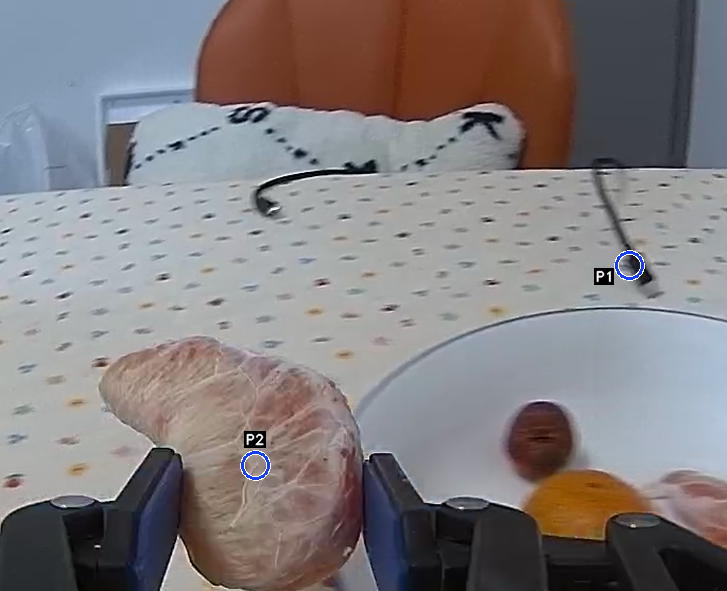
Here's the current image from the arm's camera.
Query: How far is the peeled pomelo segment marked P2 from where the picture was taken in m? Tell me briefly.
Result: 0.133 metres.
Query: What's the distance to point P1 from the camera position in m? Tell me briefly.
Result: Its depth is about 0.421 metres.
